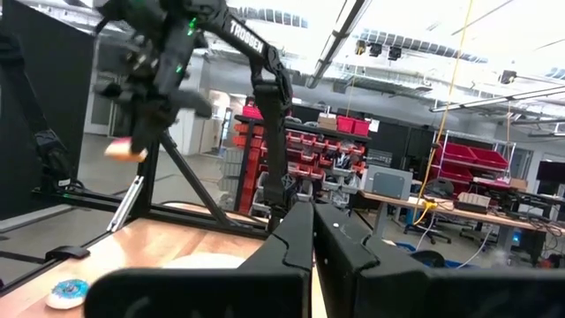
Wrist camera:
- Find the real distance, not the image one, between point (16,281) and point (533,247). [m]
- 4.005 m
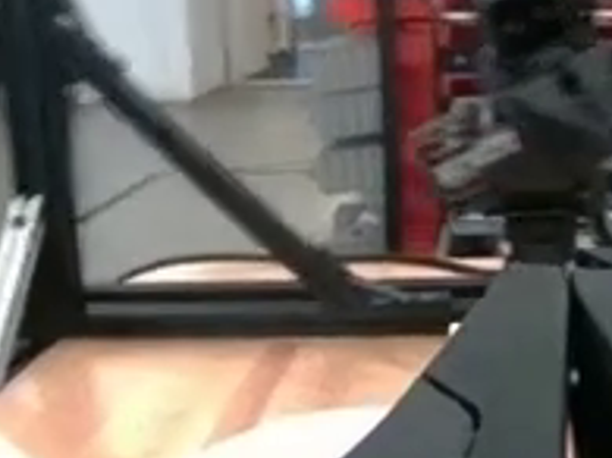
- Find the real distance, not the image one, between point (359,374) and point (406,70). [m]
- 1.988 m
